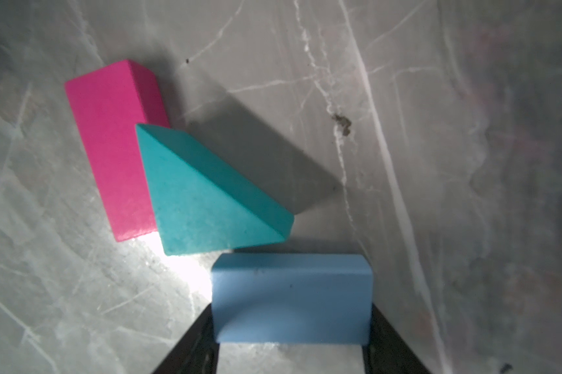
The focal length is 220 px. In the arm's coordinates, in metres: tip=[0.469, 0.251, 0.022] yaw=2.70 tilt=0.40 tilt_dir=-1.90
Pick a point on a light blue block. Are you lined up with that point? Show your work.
Light blue block: pixel (289, 297)
Going straight down, the gripper lands at: (289, 319)
Gap right in the image ≈ -0.001 m
Gap up in the image ≈ 0.015 m
Image right, in the arm's axes = (cos(yaw), sin(yaw)) = (cos(2.70), sin(2.70)) = (-0.904, 0.427)
Image up, in the arm's axes = (-sin(yaw), cos(yaw)) = (-0.427, -0.904)
Move = gap right × image right + gap up × image up = -0.001 × (-0.904, 0.427) + 0.015 × (-0.427, -0.904) = (-0.006, -0.014) m
New position = tip + move = (0.469, 0.251) + (-0.006, -0.014) = (0.463, 0.237) m
Distance to move = √((-0.006)² + (-0.014)²) = 0.015 m
Lined up (within 0.02 m)? 0.015 < 0.02, so yes
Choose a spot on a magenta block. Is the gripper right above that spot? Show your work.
Magenta block: pixel (110, 145)
Going straight down, the gripper lands at: (289, 319)
Gap right in the image ≈ -0.067 m
Gap up in the image ≈ 0.067 m
Image right, in the arm's axes = (cos(yaw), sin(yaw)) = (cos(2.70), sin(2.70)) = (-0.904, 0.427)
Image up, in the arm's axes = (-sin(yaw), cos(yaw)) = (-0.427, -0.904)
Move = gap right × image right + gap up × image up = -0.067 × (-0.904, 0.427) + 0.067 × (-0.427, -0.904) = (0.032, -0.089) m
New position = tip + move = (0.469, 0.251) + (0.032, -0.089) = (0.501, 0.162) m
Distance to move = √(0.032² + (-0.089)²) = 0.095 m
Lined up (within 0.02 m)? 0.095 ≥ 0.02, so no
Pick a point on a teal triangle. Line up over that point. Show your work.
Teal triangle: pixel (199, 203)
Going straight down, the gripper lands at: (289, 319)
Gap right in the image ≈ -0.030 m
Gap up in the image ≈ 0.049 m
Image right, in the arm's axes = (cos(yaw), sin(yaw)) = (cos(2.70), sin(2.70)) = (-0.904, 0.427)
Image up, in the arm's axes = (-sin(yaw), cos(yaw)) = (-0.427, -0.904)
Move = gap right × image right + gap up × image up = -0.030 × (-0.904, 0.427) + 0.049 × (-0.427, -0.904) = (0.006, -0.057) m
New position = tip + move = (0.469, 0.251) + (0.006, -0.057) = (0.475, 0.194) m
Distance to move = √(0.006² + (-0.057)²) = 0.057 m
Lined up to begin with (within 0.02 m)? 0.057 ≥ 0.02, so no
